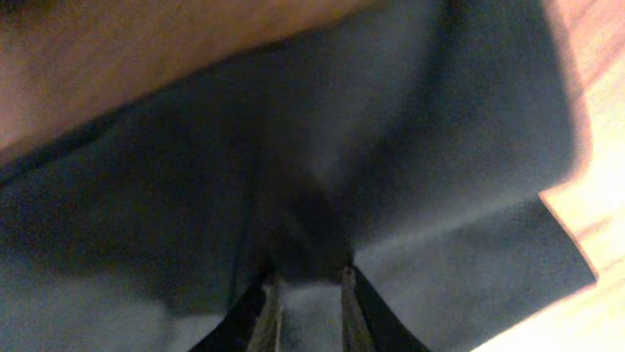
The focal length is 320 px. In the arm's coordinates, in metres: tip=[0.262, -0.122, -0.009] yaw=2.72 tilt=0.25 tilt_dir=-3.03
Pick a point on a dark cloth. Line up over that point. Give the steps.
Dark cloth: pixel (365, 145)
Where the gripper would land: (307, 286)
Error right in the picture ≈ 0.017 m
Error up in the picture ≈ 0.044 m
Picture right, in the arm's axes = (cos(yaw), sin(yaw)) = (cos(2.72), sin(2.72)) = (-0.912, 0.409)
Picture up, in the arm's axes = (-sin(yaw), cos(yaw)) = (-0.409, -0.912)
Move = error right · picture right + error up · picture up = 0.017 · (-0.912, 0.409) + 0.044 · (-0.409, -0.912) = (-0.034, -0.033) m
Goal = tip + move = (0.262, -0.122) + (-0.034, -0.033) = (0.228, -0.155) m
Length of the move = √((-0.034)² + (-0.033)²) = 0.047 m
Already lined up (within 0.02 m)? 0.047 ≥ 0.02, so no
